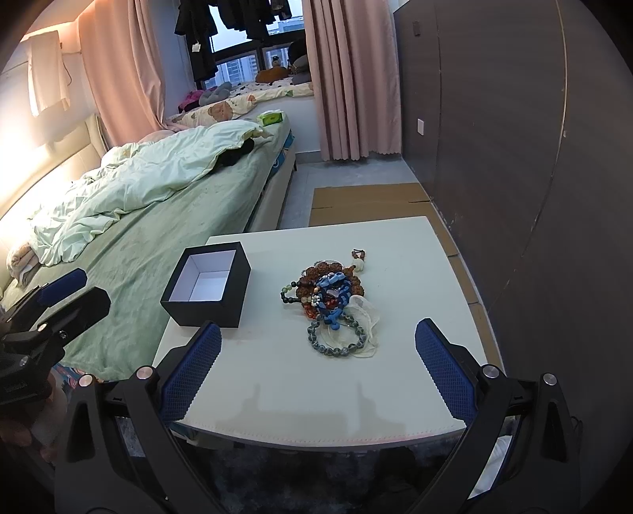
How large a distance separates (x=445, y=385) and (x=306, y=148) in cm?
197.6

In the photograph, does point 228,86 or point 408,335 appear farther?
point 228,86

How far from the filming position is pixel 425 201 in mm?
1288

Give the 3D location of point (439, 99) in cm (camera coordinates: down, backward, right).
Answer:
(-74.3, -89.6, 59.1)

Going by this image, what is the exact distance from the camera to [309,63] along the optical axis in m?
1.287

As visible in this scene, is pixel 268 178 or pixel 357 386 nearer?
pixel 357 386

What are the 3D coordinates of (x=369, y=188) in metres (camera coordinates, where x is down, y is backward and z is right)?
(-0.404, -1.466, 0.326)

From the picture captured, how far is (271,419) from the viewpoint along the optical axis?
218 millimetres

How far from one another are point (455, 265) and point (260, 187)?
2.833ft

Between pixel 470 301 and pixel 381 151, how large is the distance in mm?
1347

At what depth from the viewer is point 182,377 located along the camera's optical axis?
69 mm

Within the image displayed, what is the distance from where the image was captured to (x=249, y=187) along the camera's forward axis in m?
0.776

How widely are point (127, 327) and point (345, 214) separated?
1144 mm

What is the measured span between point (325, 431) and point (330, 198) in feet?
4.434

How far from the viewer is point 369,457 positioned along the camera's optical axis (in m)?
0.455

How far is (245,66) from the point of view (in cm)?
207.4

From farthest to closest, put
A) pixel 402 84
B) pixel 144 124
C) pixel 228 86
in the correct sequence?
pixel 228 86
pixel 144 124
pixel 402 84

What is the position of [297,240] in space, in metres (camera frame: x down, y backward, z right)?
(-0.024, -0.447, -0.037)

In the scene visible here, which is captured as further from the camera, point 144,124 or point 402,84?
point 144,124

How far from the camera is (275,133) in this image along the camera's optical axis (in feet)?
3.932

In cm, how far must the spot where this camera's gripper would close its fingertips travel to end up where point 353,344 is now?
16.7

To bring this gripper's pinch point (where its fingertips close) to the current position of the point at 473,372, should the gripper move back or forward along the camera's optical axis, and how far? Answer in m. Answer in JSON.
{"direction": "back", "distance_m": 0.067}

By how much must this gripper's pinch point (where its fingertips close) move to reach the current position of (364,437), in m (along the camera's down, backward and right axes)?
(0.150, -0.061, 0.047)

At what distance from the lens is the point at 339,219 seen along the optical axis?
4.151ft

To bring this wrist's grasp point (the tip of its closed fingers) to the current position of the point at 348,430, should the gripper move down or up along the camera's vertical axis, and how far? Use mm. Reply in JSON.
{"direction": "down", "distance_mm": 146}

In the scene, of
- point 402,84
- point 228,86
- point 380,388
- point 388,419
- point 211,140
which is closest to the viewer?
point 388,419

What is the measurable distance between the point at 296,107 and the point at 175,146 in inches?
37.32
